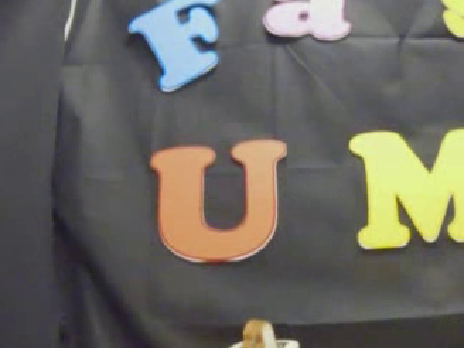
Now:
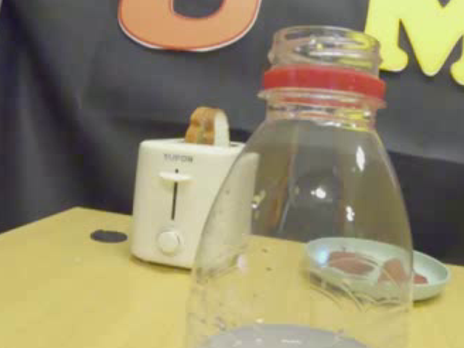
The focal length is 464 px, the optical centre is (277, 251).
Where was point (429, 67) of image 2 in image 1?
[429, 234]
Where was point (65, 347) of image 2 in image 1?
out of view
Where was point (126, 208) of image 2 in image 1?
out of view
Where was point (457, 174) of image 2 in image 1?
out of view
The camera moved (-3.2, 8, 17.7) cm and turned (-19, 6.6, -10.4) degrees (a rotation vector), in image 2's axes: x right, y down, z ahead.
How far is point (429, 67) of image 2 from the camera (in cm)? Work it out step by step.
Match in image 1: (429, 234)
Lens distortion: too large to triangulate
Estimated depth ~ 78.0 cm
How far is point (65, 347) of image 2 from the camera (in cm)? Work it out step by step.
Match in image 1: out of view, so can't triangulate
Estimated depth ~ 35.0 cm
